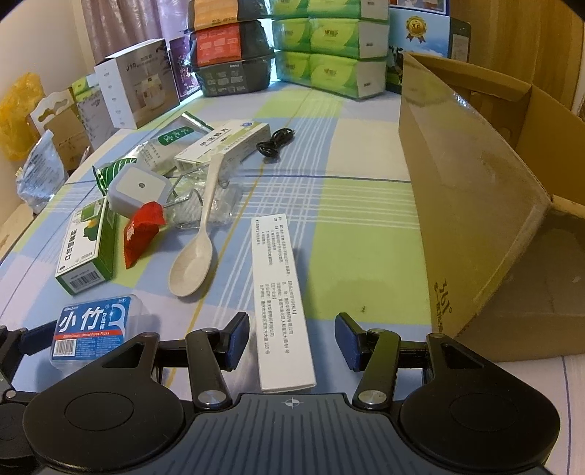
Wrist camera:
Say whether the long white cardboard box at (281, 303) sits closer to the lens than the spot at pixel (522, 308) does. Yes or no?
no
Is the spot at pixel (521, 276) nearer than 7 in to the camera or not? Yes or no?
yes
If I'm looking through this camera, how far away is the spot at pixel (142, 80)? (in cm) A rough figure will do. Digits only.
44
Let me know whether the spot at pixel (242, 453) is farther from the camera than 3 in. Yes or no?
no
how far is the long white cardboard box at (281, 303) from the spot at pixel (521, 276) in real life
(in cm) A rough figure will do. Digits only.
12
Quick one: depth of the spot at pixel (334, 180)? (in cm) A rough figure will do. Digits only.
29
